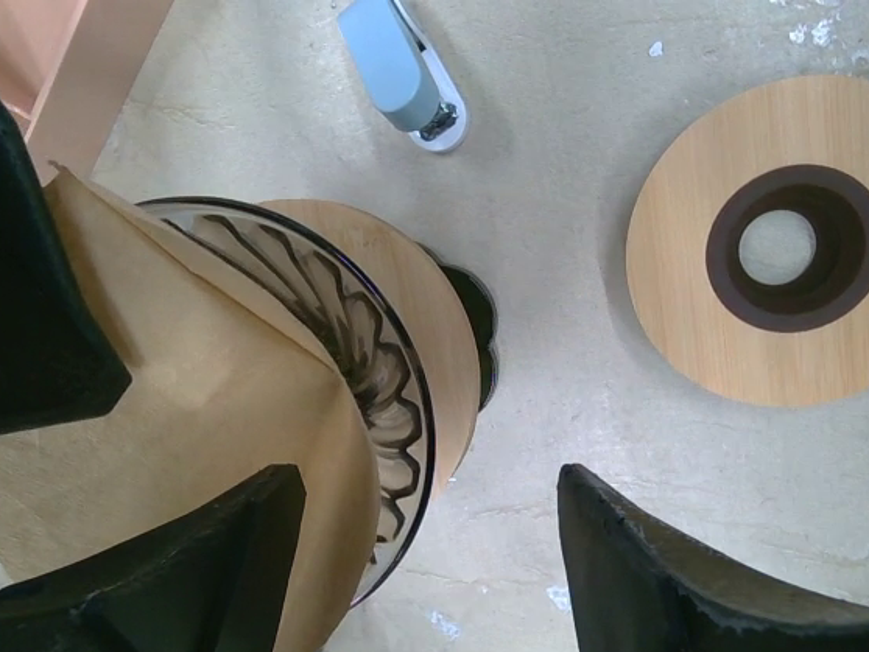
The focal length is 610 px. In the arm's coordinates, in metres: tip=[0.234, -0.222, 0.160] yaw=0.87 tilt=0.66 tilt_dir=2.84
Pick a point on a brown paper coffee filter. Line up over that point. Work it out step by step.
Brown paper coffee filter: pixel (237, 392)
Spot straight below the gripper: (476, 420)
Offset right in the image ≈ -0.044 m
Offset up in the image ≈ 0.021 m
Image right, in the arm's axes = (cos(yaw), sin(yaw)) = (cos(0.87), sin(0.87)) = (0.645, 0.764)
Image up, in the arm's axes = (-sin(yaw), cos(yaw)) = (-0.764, 0.645)
Move = offset right · image right + offset up · image up = -0.044 · (0.645, 0.764) + 0.021 · (-0.764, 0.645) = (-0.044, -0.020) m
New position = tip + move = (0.234, -0.222) + (-0.044, -0.020) = (0.190, -0.242) m
Distance to move = √((-0.044)² + (-0.020)²) = 0.048 m
Lined up to begin with (within 0.02 m)? 0.048 ≥ 0.02, so no
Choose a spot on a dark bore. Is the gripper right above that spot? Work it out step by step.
Dark bore: pixel (835, 203)
Spot straight below the gripper: (476, 420)
Offset right in the image ≈ 0.115 m
Offset up in the image ≈ 0.071 m
Image right, in the arm's axes = (cos(yaw), sin(yaw)) = (cos(0.87), sin(0.87)) = (0.645, 0.764)
Image up, in the arm's axes = (-sin(yaw), cos(yaw)) = (-0.764, 0.645)
Move = offset right · image right + offset up · image up = 0.115 · (0.645, 0.764) + 0.071 · (-0.764, 0.645) = (0.020, 0.134) m
New position = tip + move = (0.234, -0.222) + (0.020, 0.134) = (0.254, -0.088) m
Distance to move = √(0.020² + 0.134²) = 0.135 m
Lined up (within 0.02 m)? 0.135 ≥ 0.02, so no
